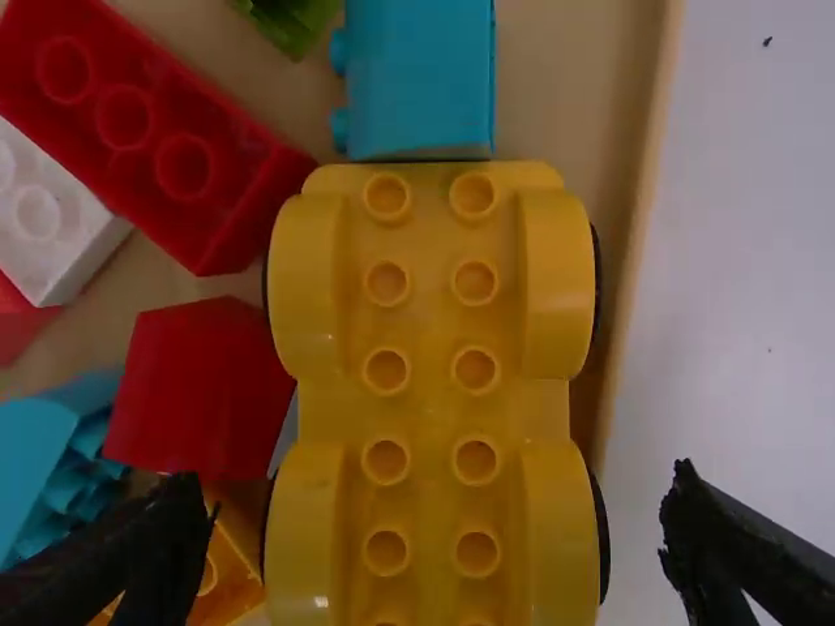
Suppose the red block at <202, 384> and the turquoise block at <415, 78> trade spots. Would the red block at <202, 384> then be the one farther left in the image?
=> No
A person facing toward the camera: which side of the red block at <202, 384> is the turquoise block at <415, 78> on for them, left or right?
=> Left
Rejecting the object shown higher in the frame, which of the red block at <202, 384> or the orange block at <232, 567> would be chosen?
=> The orange block
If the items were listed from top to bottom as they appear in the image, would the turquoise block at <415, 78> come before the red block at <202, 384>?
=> Yes
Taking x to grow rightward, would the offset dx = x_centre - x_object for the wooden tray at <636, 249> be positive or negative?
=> Negative
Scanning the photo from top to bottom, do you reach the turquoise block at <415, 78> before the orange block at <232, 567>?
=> Yes
